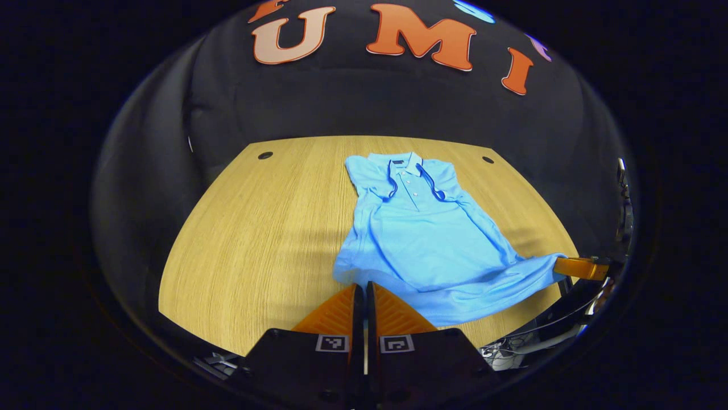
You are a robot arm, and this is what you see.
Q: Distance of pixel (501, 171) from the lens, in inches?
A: 22
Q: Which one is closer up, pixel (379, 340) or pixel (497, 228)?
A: pixel (379, 340)
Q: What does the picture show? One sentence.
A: A light blue polo shirt lies on a wooden table in front of a gripper, with colorful letters on a dark backdrop behind it.
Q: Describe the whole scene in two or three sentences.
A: A fisheye view shows a light blue short-sleeved polo shirt spread on a light wooden table. A gripper with orange fingers is at the bottom, and another orange gripper tip is at the shirt's lower right corner. Behind the table is a dark backdrop with large letters, including U, M and I.
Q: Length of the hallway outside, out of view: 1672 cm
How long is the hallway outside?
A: 1672 cm
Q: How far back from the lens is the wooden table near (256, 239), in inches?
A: 12
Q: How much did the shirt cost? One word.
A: Unknown
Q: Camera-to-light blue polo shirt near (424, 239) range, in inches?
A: 13
